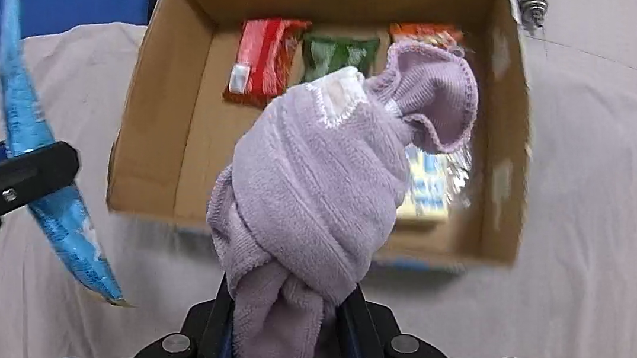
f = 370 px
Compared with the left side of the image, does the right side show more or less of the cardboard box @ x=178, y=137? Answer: Less
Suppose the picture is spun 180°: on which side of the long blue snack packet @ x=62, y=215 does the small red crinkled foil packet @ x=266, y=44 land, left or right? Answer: Left
